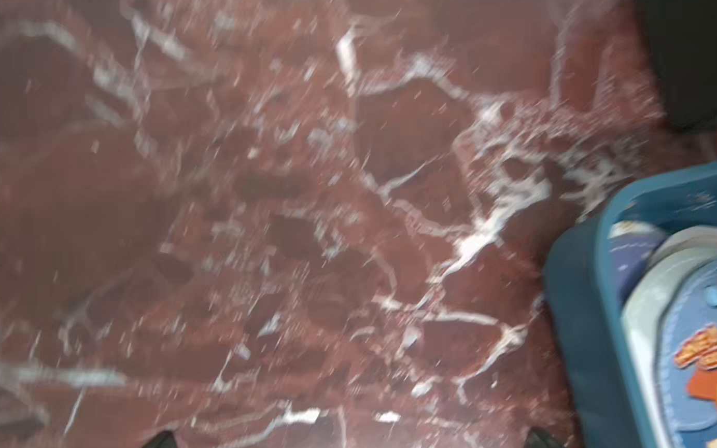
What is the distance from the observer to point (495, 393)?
233 millimetres

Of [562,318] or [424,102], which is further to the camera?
[424,102]

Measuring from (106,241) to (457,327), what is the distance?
235mm

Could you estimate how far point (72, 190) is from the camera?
0.22 meters

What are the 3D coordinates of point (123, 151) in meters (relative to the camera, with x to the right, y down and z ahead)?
(-0.156, -0.044, 0.230)

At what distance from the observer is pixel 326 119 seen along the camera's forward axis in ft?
0.86

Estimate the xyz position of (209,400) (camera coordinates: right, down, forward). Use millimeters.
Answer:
(-90, 100, 202)

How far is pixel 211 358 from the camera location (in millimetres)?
208

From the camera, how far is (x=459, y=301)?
244mm

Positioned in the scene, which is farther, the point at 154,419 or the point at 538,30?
the point at 538,30

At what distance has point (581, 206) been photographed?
0.28m

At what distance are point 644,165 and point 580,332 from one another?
17.5 cm

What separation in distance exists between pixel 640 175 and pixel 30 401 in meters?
0.45

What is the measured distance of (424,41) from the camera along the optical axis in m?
0.29

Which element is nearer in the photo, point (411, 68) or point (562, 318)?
point (562, 318)

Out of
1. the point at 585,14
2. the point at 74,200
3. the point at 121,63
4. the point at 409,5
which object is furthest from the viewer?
the point at 585,14

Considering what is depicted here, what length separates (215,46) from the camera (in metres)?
0.26

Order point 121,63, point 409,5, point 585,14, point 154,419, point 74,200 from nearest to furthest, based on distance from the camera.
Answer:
point 154,419 < point 74,200 < point 121,63 < point 409,5 < point 585,14

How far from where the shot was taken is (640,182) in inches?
8.03

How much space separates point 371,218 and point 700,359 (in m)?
0.23

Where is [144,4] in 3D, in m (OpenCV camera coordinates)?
(-0.155, -0.148, 0.258)

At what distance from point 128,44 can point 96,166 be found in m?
0.09

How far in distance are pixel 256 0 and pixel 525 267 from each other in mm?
277
